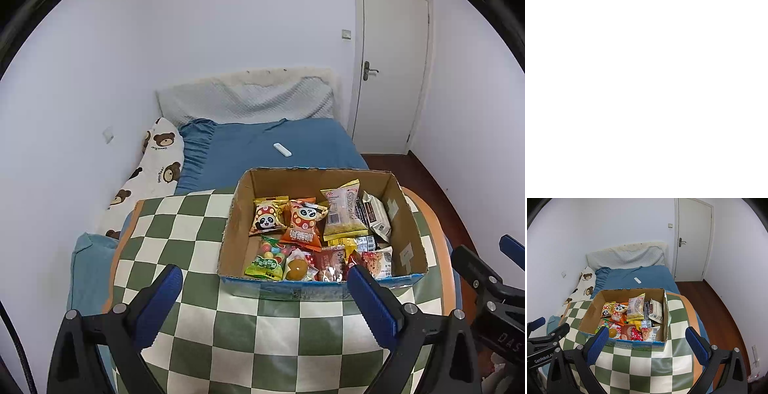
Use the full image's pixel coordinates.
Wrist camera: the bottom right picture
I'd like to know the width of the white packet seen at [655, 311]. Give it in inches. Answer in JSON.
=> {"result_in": 2.2}
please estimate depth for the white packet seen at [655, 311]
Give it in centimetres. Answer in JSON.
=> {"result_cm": 40.0}
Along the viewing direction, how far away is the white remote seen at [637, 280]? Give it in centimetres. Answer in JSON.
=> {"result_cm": 137.2}
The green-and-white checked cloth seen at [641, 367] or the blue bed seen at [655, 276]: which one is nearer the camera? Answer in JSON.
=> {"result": "green-and-white checked cloth"}
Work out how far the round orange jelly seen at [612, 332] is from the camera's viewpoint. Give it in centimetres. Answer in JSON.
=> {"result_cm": 35.9}
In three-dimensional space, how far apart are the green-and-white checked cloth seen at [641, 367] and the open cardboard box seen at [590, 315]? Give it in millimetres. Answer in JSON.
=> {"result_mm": 320}
